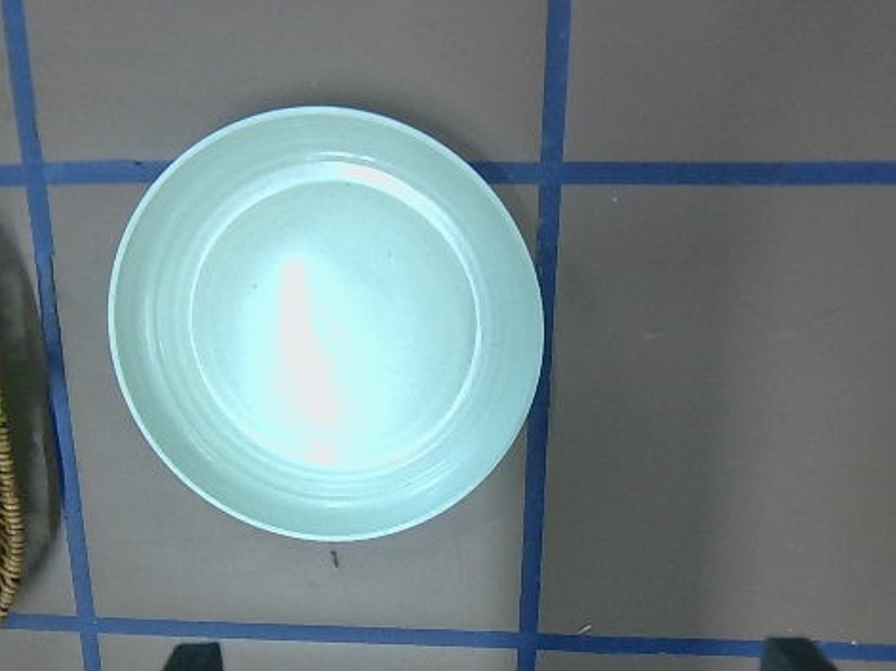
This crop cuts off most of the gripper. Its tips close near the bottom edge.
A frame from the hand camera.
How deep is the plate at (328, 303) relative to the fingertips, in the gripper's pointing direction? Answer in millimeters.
271 mm.
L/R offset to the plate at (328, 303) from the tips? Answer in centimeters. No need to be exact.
Left 6 cm.
